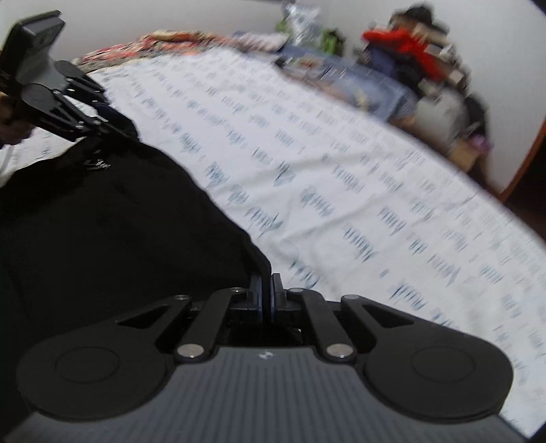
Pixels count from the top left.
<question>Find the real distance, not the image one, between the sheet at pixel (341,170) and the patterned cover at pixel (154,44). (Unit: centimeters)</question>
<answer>130.1 centimeters.</answer>
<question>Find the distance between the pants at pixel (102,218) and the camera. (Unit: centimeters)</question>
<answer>17.9 centimeters.</answer>
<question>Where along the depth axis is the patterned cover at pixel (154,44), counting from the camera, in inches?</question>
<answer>39.4 inches.</answer>
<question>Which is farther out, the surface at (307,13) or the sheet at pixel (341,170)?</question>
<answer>The surface at (307,13).</answer>
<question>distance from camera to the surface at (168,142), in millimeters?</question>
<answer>296 millimeters.</answer>
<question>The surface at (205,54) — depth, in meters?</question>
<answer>0.752 meters.</answer>
